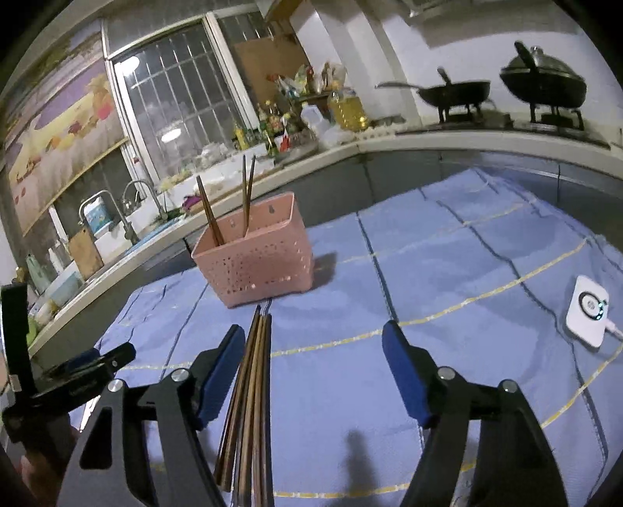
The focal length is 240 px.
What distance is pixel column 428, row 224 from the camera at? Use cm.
36.7 cm
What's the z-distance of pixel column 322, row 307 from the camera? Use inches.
11.8 in
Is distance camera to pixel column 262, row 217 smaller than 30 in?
yes
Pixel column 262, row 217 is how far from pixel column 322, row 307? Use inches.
7.1 in
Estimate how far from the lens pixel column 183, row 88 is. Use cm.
106.1 cm
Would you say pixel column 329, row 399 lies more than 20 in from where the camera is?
no
